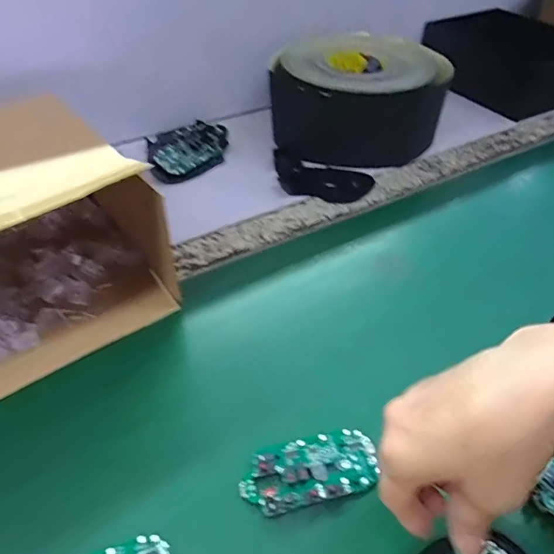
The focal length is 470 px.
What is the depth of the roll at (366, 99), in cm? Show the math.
Endpoints: (269, 76), (453, 76)
Physical size: about 26.4 cm
Size in the image = 453 - 269 = 184 px
Distance from the camera = focal length * physical size / size in the image = 470 * 26.4 / 184 = 67.4 cm
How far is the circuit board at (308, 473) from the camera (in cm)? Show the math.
Endpoints: (237, 490), (376, 454)
Physical size: about 10.2 cm
Size in the image = sqrt((376 - 237)^2 + (490 - 454)^2) = 144 px
Distance from the camera = focal length * physical size / size in the image = 470 * 10.2 / 144 = 33.3 cm
